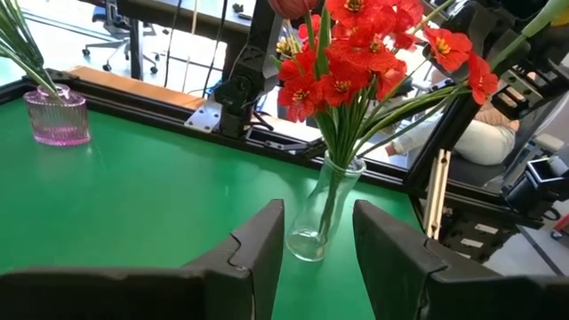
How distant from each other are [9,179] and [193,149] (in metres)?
0.232

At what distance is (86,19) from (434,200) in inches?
140.78

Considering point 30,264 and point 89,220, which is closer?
point 30,264

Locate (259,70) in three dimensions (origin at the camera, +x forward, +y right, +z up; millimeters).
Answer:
(443, -43, 142)

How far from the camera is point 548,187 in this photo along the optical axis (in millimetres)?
522

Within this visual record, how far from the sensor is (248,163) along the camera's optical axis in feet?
1.641

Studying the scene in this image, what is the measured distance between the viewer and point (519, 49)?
25.1 centimetres

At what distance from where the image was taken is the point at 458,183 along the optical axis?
1.984ft

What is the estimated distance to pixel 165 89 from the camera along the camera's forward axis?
0.638 meters

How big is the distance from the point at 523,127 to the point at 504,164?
0.202 metres

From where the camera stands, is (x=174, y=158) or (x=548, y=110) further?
(x=548, y=110)

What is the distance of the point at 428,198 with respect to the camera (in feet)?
1.616

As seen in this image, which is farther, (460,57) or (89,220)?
(89,220)

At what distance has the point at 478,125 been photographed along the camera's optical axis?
1362 millimetres

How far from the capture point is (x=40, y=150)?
0.395m

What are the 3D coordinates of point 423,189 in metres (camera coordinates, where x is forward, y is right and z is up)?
(0.538, 0.255, -0.050)

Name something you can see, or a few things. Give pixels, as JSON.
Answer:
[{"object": "clear vase", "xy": [316, 226]}]

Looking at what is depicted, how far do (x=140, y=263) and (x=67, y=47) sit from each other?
10.090ft
